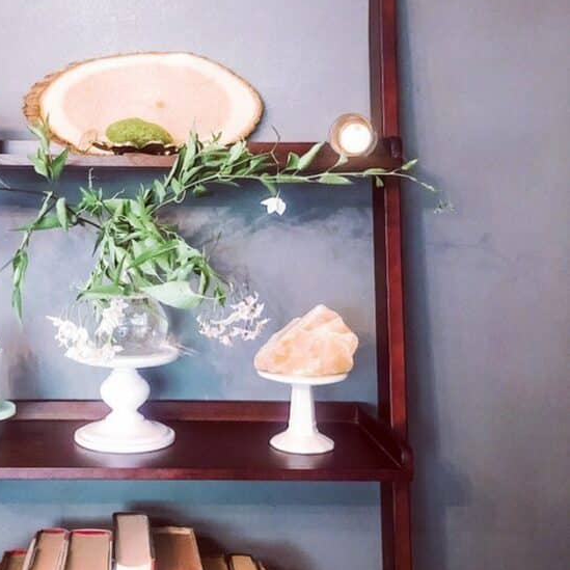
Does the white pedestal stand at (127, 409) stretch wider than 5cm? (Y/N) Y
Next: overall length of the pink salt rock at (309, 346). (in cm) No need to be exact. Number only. 10
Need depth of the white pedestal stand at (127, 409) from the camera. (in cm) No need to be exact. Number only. 109
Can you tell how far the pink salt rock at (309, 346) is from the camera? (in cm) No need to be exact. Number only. 107
